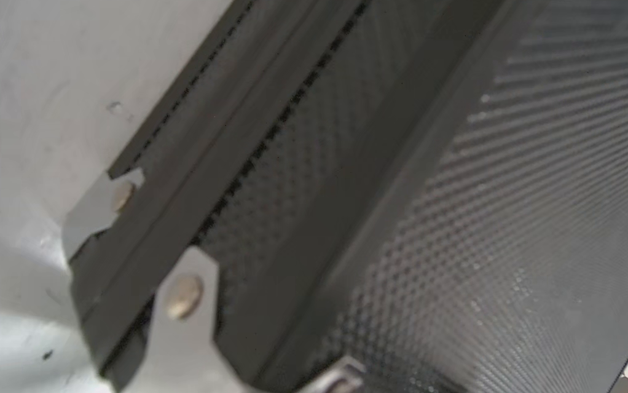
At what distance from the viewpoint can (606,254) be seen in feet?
0.43

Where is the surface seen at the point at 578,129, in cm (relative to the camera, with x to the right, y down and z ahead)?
(4.9, -1.2, 8.2)

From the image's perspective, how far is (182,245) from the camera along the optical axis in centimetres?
6.0

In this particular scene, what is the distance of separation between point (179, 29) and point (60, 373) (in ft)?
0.27

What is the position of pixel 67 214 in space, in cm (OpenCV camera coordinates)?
(-5.1, 0.3, 8.1)

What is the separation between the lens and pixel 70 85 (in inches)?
2.74

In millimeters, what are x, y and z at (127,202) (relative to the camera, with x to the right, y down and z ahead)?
(-32, 1, 68)

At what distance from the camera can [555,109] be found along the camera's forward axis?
0.07m

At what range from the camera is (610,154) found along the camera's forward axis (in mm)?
99

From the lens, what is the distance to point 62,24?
6.4cm

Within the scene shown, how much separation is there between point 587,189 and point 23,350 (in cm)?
13.0

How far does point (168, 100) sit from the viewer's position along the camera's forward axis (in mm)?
80

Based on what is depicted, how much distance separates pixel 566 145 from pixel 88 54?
8.9 centimetres

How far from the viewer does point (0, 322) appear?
0.08 metres

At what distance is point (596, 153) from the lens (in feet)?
0.30

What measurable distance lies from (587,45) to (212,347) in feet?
0.24

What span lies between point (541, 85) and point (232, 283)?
5.5 cm

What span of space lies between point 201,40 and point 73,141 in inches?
1.26
